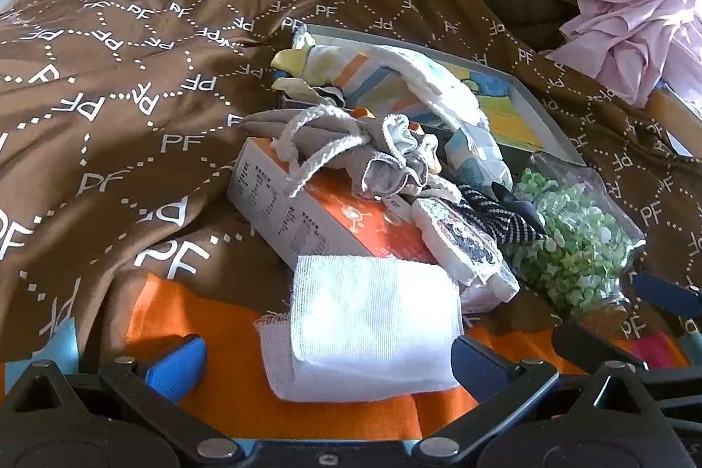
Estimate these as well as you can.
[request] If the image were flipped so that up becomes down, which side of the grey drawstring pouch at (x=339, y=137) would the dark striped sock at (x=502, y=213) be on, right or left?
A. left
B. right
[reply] B. right
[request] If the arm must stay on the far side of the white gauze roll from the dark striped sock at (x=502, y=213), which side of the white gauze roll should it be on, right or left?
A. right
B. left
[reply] B. left
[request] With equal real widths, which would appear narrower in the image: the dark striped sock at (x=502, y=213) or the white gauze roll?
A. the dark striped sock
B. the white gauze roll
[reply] A. the dark striped sock
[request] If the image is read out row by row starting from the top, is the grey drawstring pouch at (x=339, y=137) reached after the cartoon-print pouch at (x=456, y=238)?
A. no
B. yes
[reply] A. no
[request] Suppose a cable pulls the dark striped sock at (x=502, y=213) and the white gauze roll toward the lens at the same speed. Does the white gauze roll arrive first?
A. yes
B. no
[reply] A. yes
